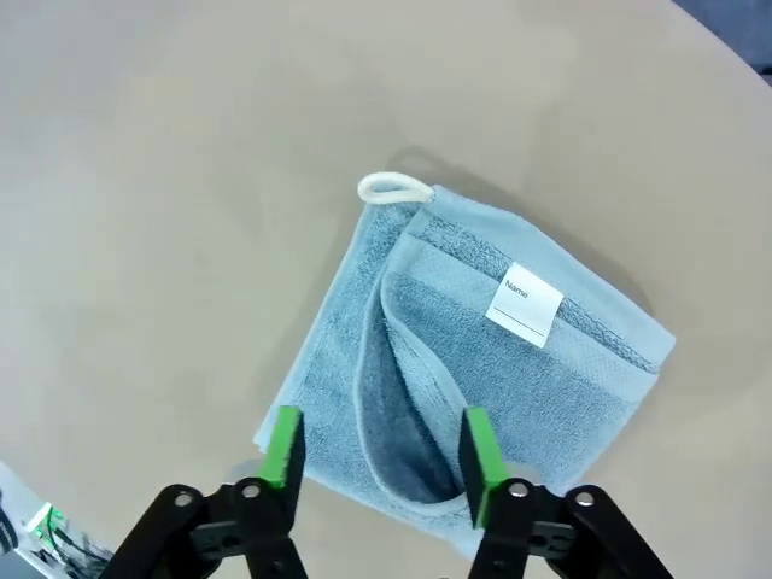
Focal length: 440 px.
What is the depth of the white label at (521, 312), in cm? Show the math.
Real span ≈ 2.8 cm
Edges: (511, 332), (541, 279)
Span in pixels = √((541 − 511)² + (332 − 279)²) = 61 px
Depth = focal length × real span / span in pixels = 440 × 2.8 / 61 = 20.2 cm
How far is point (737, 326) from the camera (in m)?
0.21
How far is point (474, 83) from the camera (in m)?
0.19
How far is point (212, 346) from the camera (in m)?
0.24
